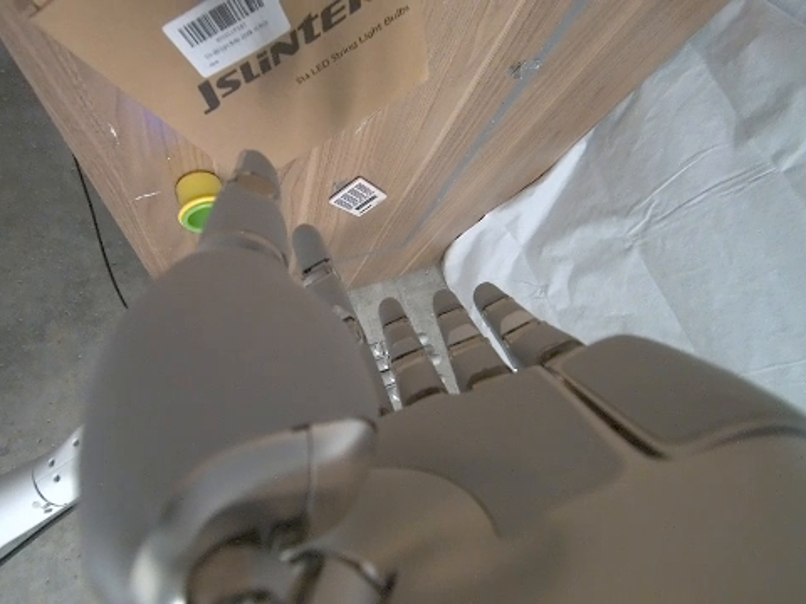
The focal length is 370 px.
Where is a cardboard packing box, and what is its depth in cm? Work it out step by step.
Pixel: (309, 76)
Edge pixels: (108, 80), (423, 80)
Size in pixels = 423 - 108 = 315 px
Actual size ≈ 18.0 cm
Distance from the camera = focal length * actual size / size in pixels = 370 * 18.0 / 315 = 21.1 cm
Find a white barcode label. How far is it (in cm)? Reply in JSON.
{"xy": [225, 26], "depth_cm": 16.5}
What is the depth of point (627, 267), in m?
0.65
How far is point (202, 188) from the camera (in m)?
0.36
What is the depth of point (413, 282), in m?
1.06
